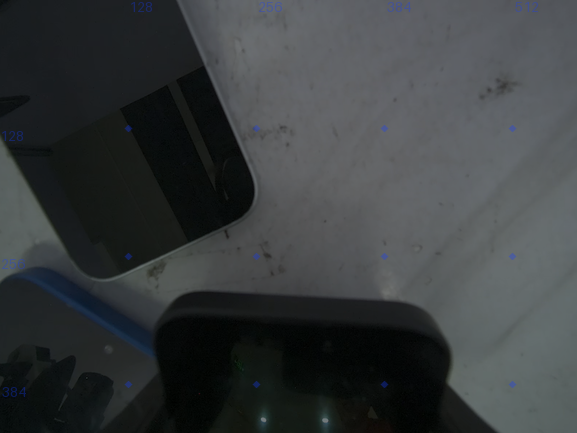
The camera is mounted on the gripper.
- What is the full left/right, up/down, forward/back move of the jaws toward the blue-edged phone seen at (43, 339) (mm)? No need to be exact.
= left 93, then up 8, then back 2
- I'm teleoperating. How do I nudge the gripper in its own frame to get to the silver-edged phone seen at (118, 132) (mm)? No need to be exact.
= left 60, then up 74, then forward 22
